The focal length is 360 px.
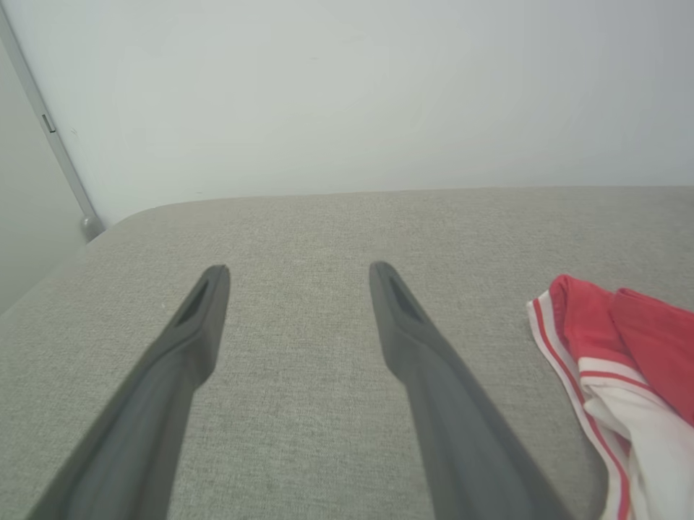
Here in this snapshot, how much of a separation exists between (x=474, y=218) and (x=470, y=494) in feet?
1.20

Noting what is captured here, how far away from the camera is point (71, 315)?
0.30m

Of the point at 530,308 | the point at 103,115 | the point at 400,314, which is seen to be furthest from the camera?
the point at 103,115

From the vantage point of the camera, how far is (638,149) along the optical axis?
60.9 centimetres

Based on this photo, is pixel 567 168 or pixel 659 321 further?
pixel 567 168

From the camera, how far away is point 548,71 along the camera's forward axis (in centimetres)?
55.7

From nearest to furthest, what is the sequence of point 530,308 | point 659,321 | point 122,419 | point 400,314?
1. point 122,419
2. point 400,314
3. point 659,321
4. point 530,308

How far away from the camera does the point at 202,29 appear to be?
0.56 metres

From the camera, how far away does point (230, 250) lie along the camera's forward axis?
36.4 centimetres

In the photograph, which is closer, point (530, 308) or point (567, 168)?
point (530, 308)

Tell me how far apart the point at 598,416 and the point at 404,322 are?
179 millimetres

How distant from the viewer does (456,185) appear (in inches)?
26.40

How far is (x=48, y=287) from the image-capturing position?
35.1cm

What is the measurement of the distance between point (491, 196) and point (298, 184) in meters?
0.38

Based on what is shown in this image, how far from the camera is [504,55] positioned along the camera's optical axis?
0.55 meters

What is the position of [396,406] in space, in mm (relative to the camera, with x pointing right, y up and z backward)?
(29, -86, -214)

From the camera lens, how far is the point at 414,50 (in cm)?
55.7

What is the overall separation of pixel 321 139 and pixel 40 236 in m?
0.61

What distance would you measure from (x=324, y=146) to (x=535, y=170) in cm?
37.8

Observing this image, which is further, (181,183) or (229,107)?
(181,183)

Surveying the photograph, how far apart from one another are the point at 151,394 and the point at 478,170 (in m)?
0.67

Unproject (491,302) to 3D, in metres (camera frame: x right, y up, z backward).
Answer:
(0.110, -0.032, -0.278)

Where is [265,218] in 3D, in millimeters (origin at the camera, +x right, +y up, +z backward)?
(-100, 52, -431)
